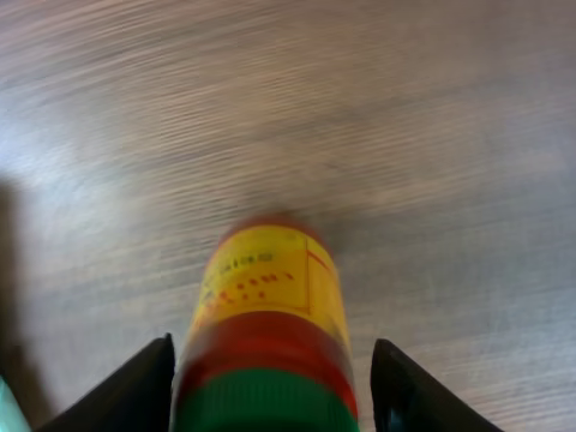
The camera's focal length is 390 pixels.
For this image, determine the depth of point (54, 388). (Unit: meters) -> approx. 0.231 meters
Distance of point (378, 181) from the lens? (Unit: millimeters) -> approx. 218 millimeters
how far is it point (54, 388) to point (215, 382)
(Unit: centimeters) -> approx. 20.5 centimeters
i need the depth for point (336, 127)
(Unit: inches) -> approx. 8.4 inches
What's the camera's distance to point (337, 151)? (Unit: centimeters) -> approx. 21.4 centimeters
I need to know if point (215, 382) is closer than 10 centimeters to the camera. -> yes
